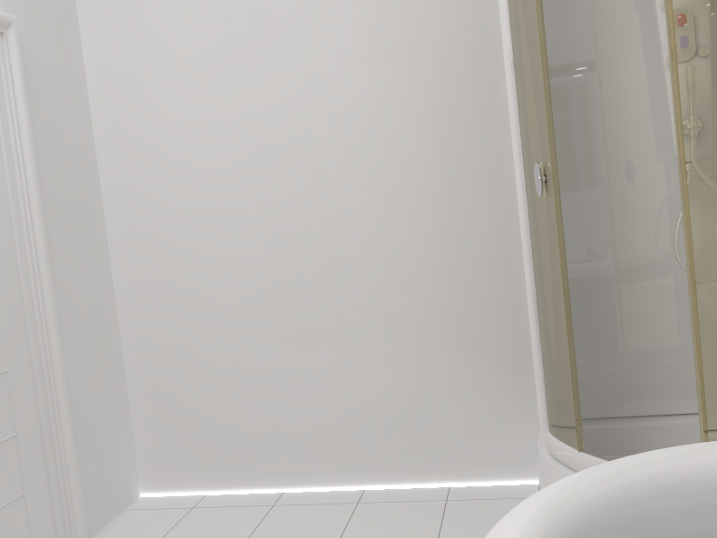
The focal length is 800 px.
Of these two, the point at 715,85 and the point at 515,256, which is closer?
the point at 715,85

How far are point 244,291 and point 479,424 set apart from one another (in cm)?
105

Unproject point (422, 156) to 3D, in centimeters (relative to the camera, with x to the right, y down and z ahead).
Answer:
(24, -42, 300)

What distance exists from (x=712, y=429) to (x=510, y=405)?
1.02 metres

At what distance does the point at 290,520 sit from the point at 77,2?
2.19 metres

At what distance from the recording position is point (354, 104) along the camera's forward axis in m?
3.03

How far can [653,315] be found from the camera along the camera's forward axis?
113 inches

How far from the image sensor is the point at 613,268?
2.88 meters

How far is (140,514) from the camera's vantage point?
3.14 metres

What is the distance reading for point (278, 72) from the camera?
307 cm

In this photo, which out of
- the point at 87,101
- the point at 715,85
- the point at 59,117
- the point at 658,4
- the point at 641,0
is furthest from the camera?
the point at 87,101

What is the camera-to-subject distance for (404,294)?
3059mm

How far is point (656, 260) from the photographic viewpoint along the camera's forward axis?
285cm

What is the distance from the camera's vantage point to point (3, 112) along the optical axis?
8.66 feet

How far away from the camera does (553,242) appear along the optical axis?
2403 mm

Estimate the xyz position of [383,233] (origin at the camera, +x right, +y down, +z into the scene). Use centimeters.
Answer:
(10, -13, 305)

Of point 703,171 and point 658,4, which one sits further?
point 658,4

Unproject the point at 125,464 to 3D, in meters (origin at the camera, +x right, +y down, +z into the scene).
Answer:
(-0.95, 0.80, 3.25)

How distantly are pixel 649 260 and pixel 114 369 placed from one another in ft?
6.86

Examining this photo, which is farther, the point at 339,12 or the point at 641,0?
the point at 339,12

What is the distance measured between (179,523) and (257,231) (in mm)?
1144

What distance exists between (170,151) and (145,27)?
1.63ft

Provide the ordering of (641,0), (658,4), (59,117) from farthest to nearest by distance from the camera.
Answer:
1. (59,117)
2. (641,0)
3. (658,4)
